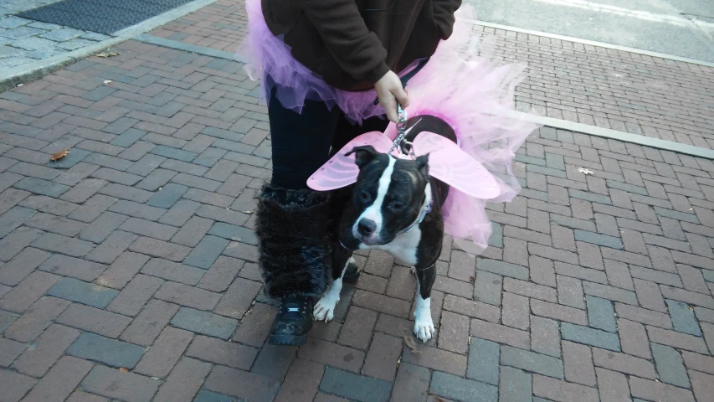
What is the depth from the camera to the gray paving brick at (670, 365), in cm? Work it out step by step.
Edge pixels: (652, 343), (689, 387)
True span across the view ≈ 32.0 cm
Span in the image = √((689 − 652)² + (387 − 343)²) = 57 px
Focal length ≈ 540 px
Distance from the camera = focal length × true span ÷ span in the image = 540 × 32.0 ÷ 57 = 303.2 cm
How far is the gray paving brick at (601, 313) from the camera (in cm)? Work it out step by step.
Edge pixels: (586, 295), (615, 332)
True span across the view ≈ 28.4 cm
Span in the image = √((615 − 586)² + (332 − 295)²) = 47 px
Distance from the camera = focal length × true span ÷ span in the image = 540 × 28.4 ÷ 47 = 326.3 cm
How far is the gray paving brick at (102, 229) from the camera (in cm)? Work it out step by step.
Edge pixels: (79, 237), (126, 217)
True span across the view ≈ 33.1 cm
Span in the image = √((126 − 79)² + (237 − 217)²) = 51 px
Distance from the camera = focal length × true span ÷ span in the image = 540 × 33.1 ÷ 51 = 350.5 cm
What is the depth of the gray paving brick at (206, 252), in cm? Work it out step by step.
Edge pixels: (183, 263), (228, 240)
True span across the view ≈ 31.5 cm
Span in the image = √((228 − 183)² + (263 − 240)²) = 51 px
Distance from the camera = focal length × true span ÷ span in the image = 540 × 31.5 ÷ 51 = 333.5 cm
